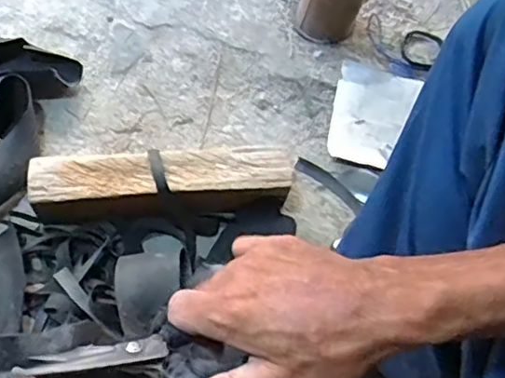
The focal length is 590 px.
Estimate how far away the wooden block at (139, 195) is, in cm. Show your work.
Opposite edges: (27, 192), (293, 177)
Physical size: about 32.2 cm
Size in the image = sqrt((293 - 27)^2 + (192 - 177)^2) = 266 px
Distance from the camera = focal length * physical size / size in the image = 590 * 32.2 / 266 = 71.4 cm
